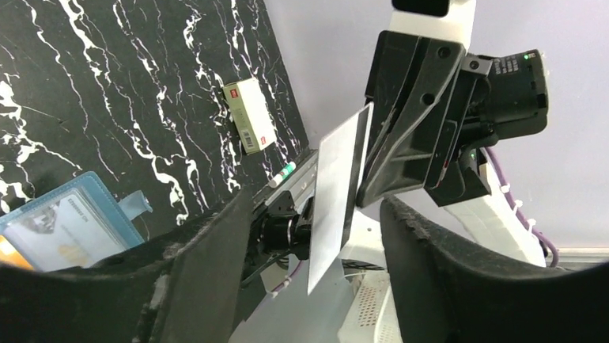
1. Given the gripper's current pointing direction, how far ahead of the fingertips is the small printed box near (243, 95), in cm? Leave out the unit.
32.8
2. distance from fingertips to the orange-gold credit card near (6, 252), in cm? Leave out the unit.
27.3
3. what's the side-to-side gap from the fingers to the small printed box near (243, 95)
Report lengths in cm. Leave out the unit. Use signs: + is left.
+11.3
